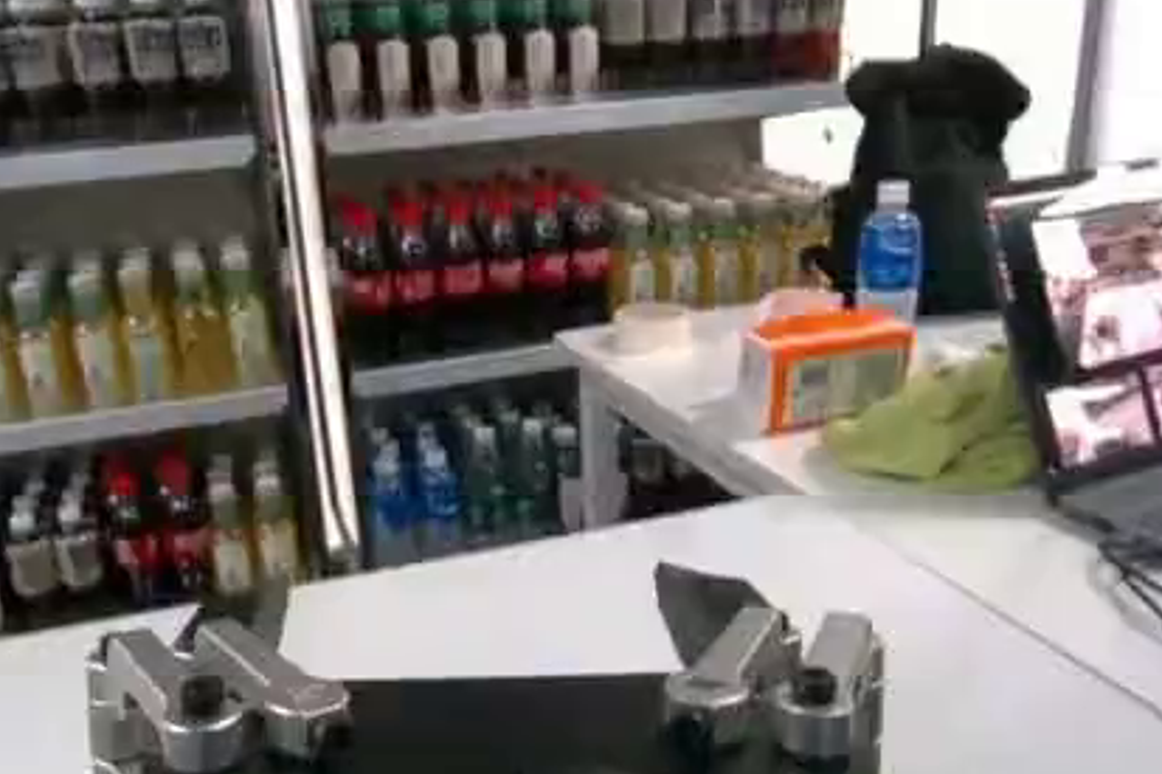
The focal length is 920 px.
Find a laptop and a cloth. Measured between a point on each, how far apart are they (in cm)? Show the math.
Laptop: at (1154, 291), depth ~ 73.5 cm
Cloth: at (941, 434), depth ~ 73.8 cm
Difference across the image ~ 20.9 cm
Depth difference = 73.8 - 73.5 = 0.3 cm
Distance = sqrt(difference across the image**2 + depth difference**2) = sqrt(20.9**2 + 0.3**2) = 20.9 cm
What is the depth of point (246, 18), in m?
1.113
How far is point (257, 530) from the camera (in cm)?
141.9
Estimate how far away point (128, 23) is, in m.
1.230
